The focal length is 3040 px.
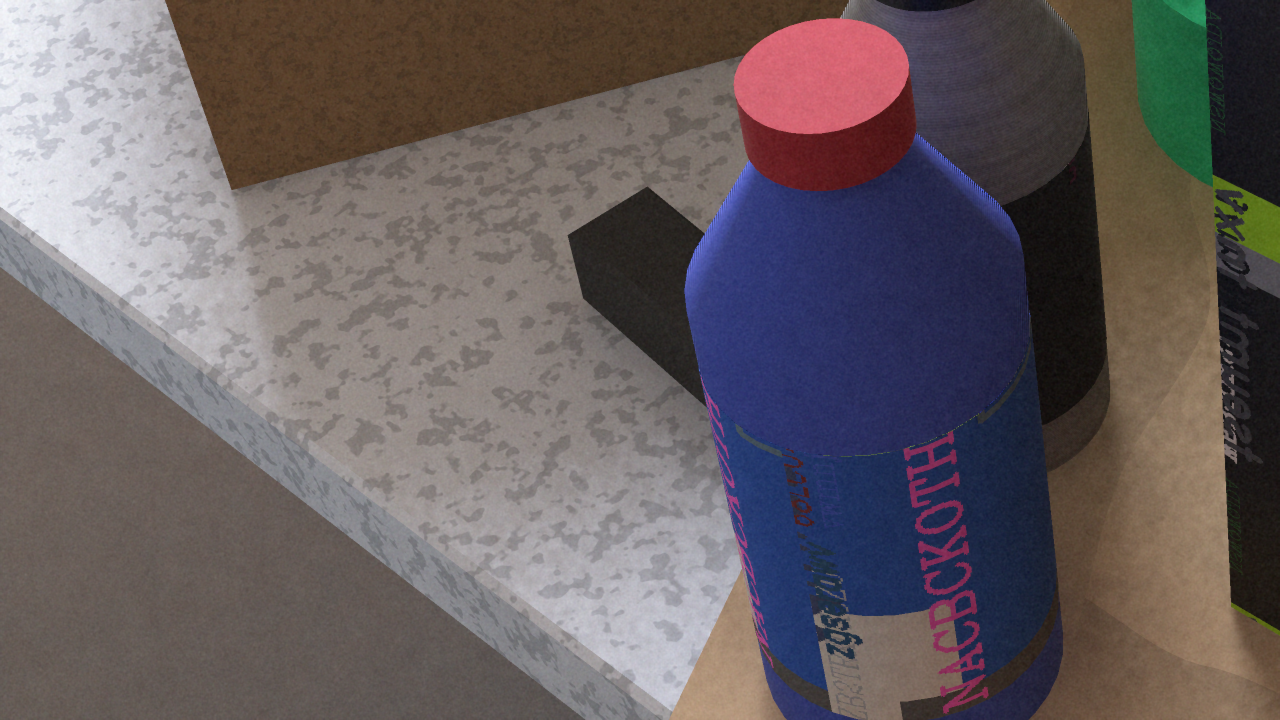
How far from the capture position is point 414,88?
0.75 meters

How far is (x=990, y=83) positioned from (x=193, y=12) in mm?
226

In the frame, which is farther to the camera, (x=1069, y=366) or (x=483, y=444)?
(x=483, y=444)

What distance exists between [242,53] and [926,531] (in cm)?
25.7

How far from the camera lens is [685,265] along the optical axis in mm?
682

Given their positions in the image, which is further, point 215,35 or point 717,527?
point 215,35

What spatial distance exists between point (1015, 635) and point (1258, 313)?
0.08 m

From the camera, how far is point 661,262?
68.4 centimetres

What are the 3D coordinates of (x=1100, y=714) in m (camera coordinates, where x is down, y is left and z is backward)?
(0.071, -0.092, -0.605)

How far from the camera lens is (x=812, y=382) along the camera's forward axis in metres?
0.53

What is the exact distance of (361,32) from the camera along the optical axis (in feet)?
2.42

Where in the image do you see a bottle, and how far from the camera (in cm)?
(874, 399), 52.9 cm

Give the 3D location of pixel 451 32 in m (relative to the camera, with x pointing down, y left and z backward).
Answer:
(-0.080, 0.046, -0.744)

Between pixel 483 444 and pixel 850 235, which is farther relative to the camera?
pixel 483 444

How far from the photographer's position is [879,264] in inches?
20.56

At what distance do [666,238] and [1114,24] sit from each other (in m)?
0.14

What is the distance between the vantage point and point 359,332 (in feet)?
2.36

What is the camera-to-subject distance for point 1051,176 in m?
0.60
